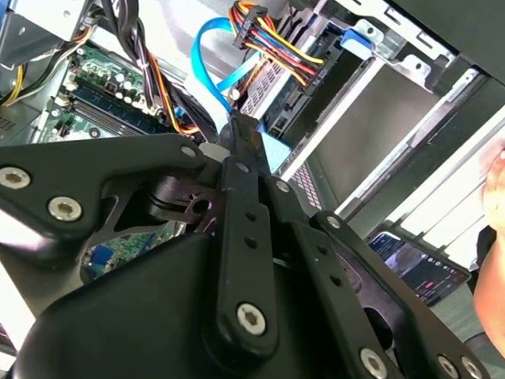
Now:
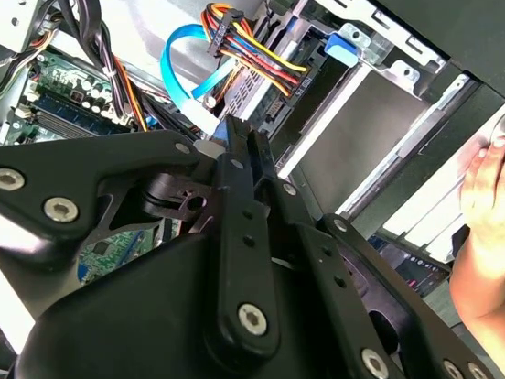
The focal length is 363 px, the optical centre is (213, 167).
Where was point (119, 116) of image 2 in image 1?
[149, 107]
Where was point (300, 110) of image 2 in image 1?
[317, 99]
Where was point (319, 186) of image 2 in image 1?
[336, 177]
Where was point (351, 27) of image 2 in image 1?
[366, 22]
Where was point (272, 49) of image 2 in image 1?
[293, 44]
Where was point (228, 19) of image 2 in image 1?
[253, 14]
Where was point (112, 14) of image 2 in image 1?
[147, 12]
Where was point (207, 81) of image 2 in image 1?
[231, 76]
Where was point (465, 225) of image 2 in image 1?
[485, 228]
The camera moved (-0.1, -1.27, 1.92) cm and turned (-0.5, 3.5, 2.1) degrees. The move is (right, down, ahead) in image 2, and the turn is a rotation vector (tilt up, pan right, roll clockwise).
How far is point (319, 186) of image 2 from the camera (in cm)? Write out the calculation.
Same point in image 1: (336, 177)
Lens distortion: small
With the camera's turn undone = (336, 177) rotated by (0.5, -3.5, -2.1) degrees = (312, 170)
Disparity in y = 170 − 186 = -16 px
Pixels from centre = 170 − 167 = 3 px
Depth = (focal length × move down − pixels from centre × move ahead) / disparity = (363 × (-1.27) − 3 × 1.92) / (-16) = (-461.01 − 5.76) / (-16) = -466.77 / (-16) = 29.2 cm
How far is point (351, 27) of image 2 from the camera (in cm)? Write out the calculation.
Same point in image 1: (366, 22)
Lens distortion: small
With the camera's turn undone = (366, 22) rotated by (0.5, -3.5, -2.1) degrees = (336, 17)
Disparity in x = 336 − 351 = -15 px
Pixels from centre = 336 − 213 = 123 px
Depth = (focal length × move right − pixels from centre × move ahead) / disparity = (363 × (-0.1) − 123 × 1.92) / (-15) = (-36.3 − 236.16) / (-15) = -272.46 / (-15) = 18.2 cm
